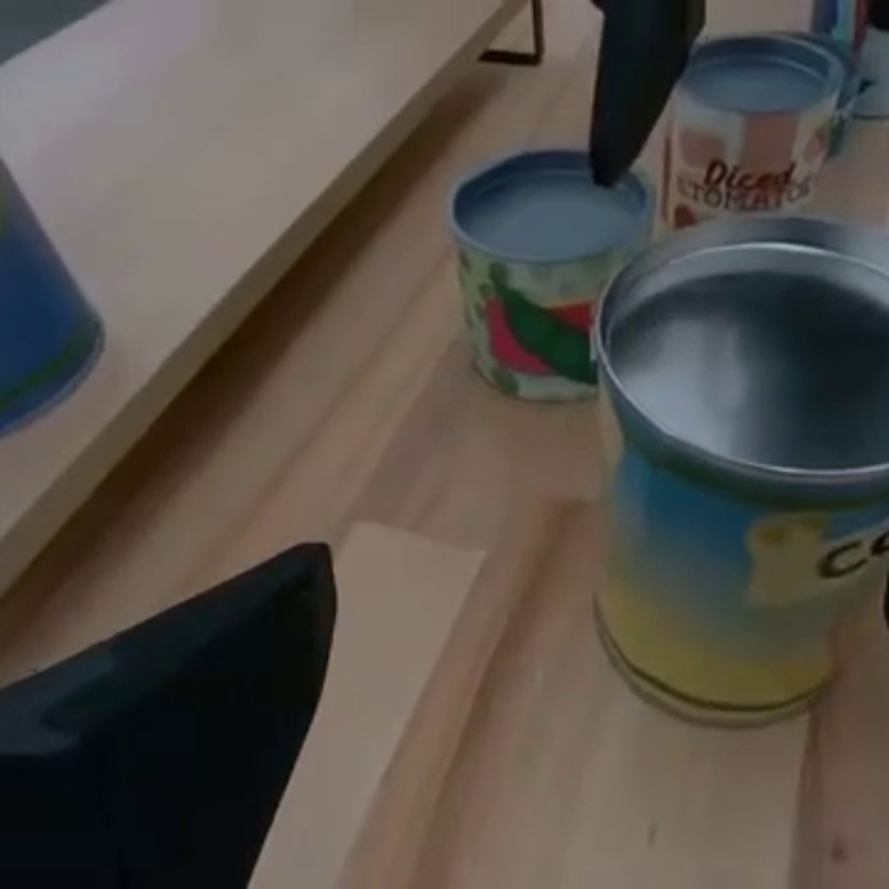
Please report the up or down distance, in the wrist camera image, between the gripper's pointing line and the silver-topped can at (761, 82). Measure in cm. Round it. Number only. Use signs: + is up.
8
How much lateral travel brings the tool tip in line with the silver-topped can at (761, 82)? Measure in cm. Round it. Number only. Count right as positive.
7
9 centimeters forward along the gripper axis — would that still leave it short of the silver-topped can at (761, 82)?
yes
